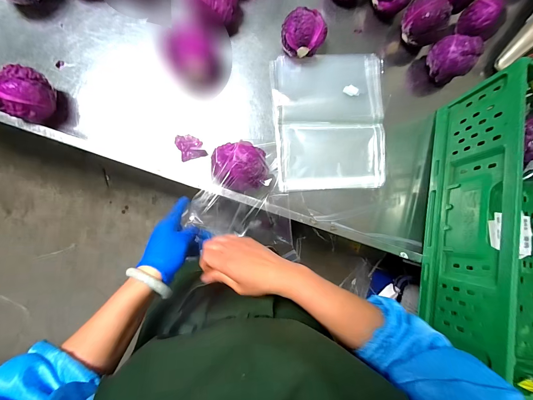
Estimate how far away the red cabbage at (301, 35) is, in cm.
61.6
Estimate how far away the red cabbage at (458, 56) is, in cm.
63.0
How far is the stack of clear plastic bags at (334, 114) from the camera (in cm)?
65.8
